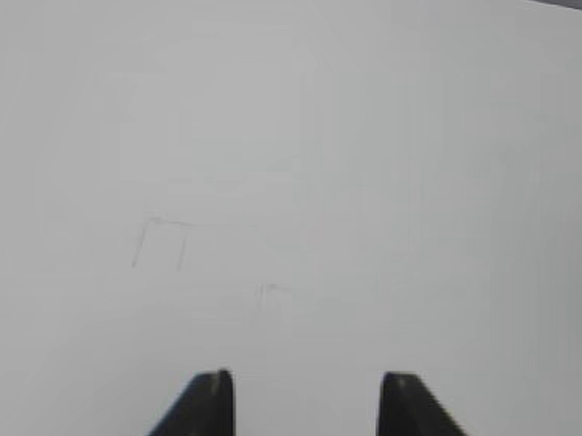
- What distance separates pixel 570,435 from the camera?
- approximately 364 millimetres
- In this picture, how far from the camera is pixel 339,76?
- approximately 524 millimetres
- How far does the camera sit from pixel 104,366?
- approximately 351 millimetres
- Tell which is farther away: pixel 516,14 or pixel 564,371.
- pixel 516,14
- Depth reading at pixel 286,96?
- approximately 502 millimetres
